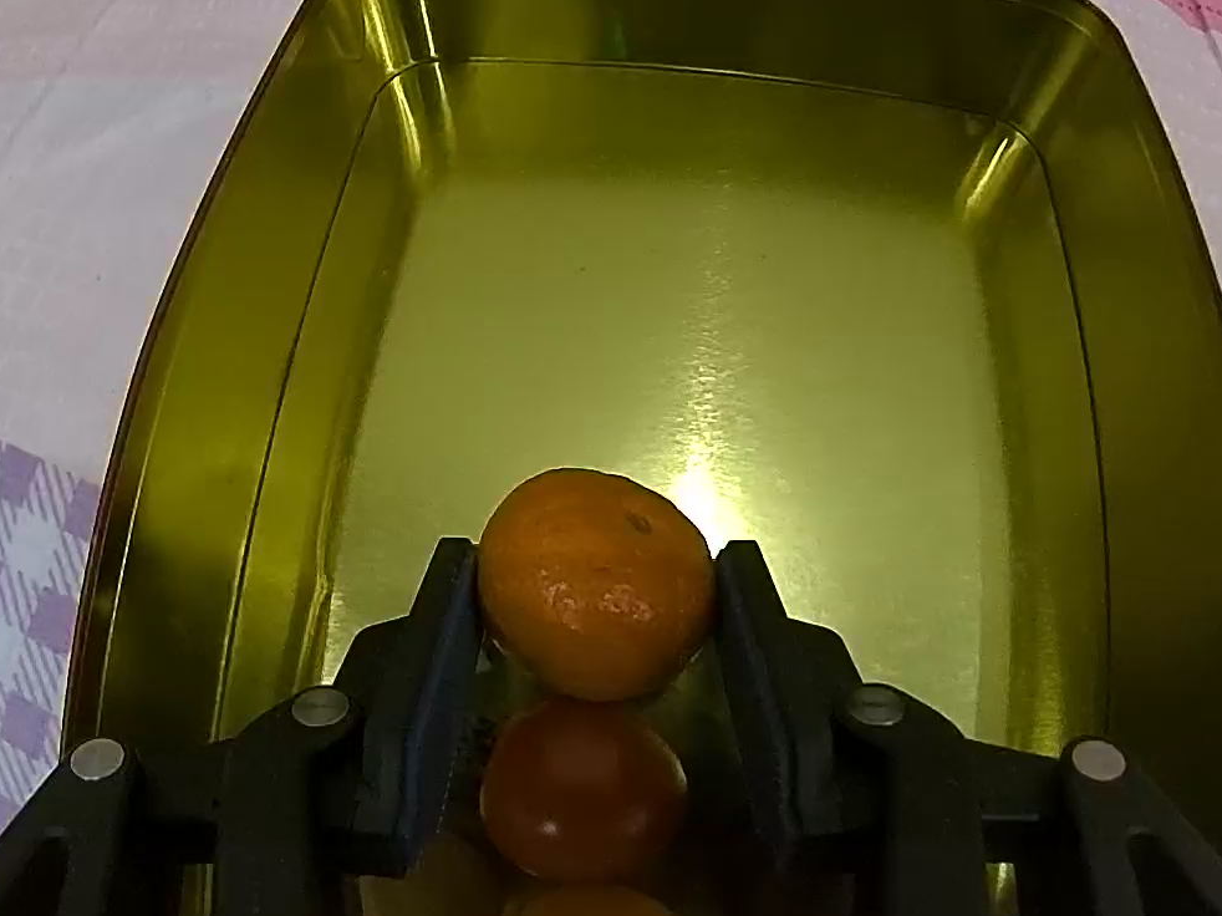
Tell me if the orange near x=592, y=573 would slide into a 20 mm opening without touching the sides.
(A) Yes (B) No
B
I need to know which is nearer the camera, the orange near x=592, y=573 or the tray.
(A) the orange (B) the tray
A
